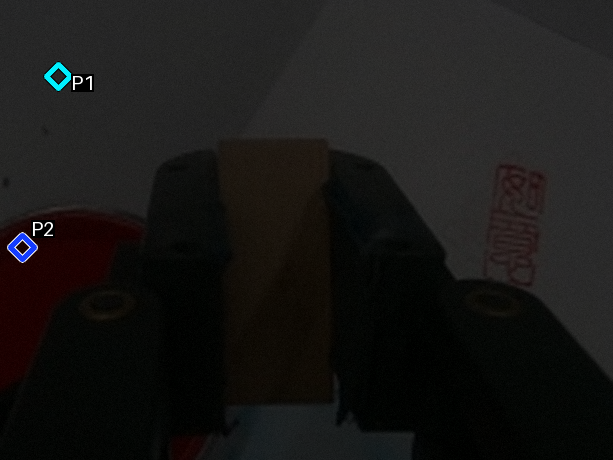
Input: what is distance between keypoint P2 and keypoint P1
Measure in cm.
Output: 5.5 cm
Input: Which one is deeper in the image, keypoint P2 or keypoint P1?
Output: keypoint P1
